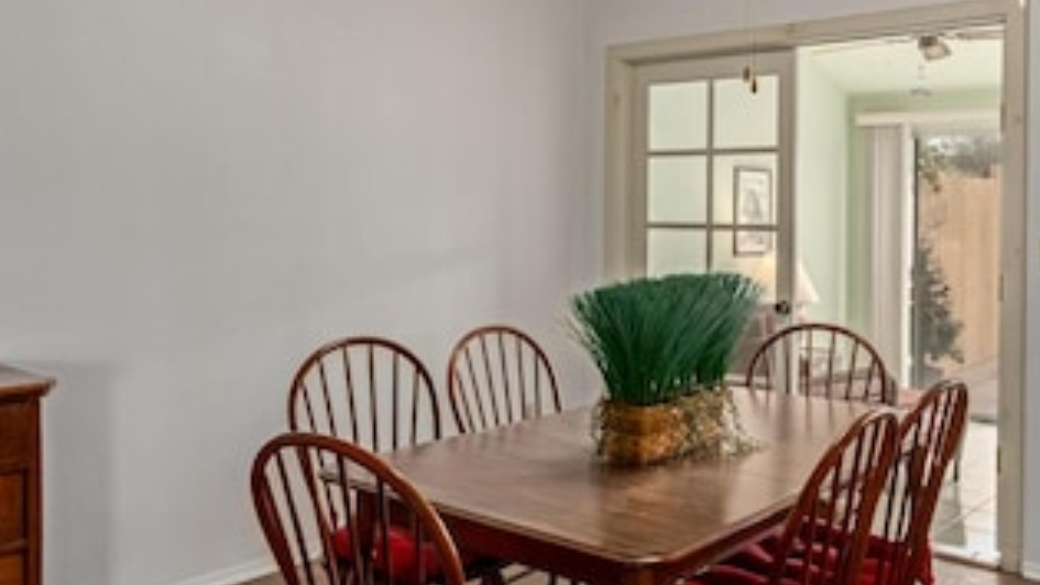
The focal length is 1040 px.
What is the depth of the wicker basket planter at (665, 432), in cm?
227.5
